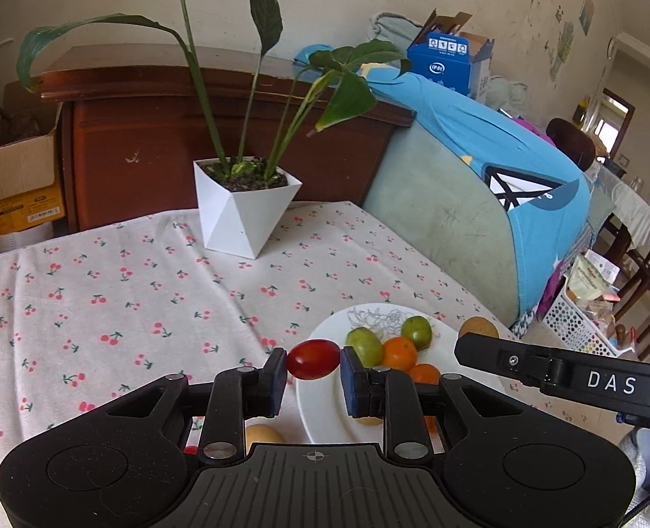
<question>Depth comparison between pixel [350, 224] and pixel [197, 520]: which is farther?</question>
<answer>pixel [350, 224]</answer>
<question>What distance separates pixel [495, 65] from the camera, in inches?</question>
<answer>41.8 inches</answer>
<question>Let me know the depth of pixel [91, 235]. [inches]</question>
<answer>11.0 inches</answer>
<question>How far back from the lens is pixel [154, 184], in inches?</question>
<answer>12.2 inches</answer>
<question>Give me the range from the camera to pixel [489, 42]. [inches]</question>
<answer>19.8 inches</answer>
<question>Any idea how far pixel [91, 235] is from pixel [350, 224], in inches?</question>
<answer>13.4 inches</answer>
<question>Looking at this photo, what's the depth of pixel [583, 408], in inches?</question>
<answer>11.6 inches</answer>
